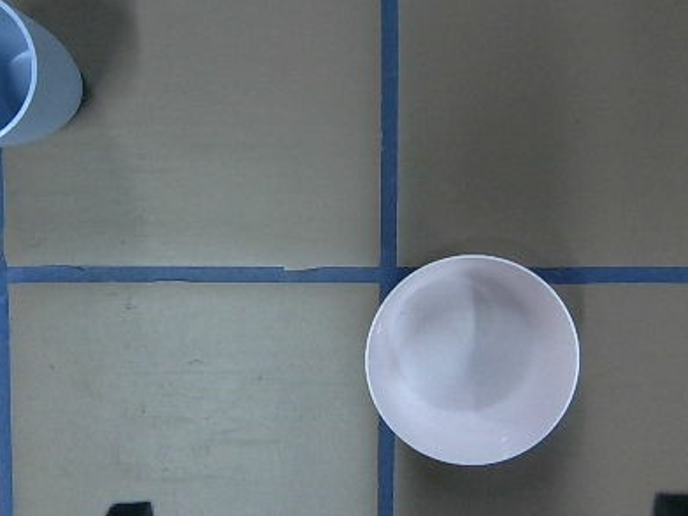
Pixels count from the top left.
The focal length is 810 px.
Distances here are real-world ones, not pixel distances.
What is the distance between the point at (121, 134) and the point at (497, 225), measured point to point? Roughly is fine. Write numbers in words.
two hundred thirty-four millimetres
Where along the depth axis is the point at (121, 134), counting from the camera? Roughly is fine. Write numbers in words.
four hundred eighty-eight millimetres
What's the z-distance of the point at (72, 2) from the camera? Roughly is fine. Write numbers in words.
four hundred seventy-nine millimetres
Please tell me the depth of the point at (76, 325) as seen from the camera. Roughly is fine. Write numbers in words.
five hundred three millimetres
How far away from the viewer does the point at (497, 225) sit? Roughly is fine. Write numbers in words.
four hundred ninety-one millimetres
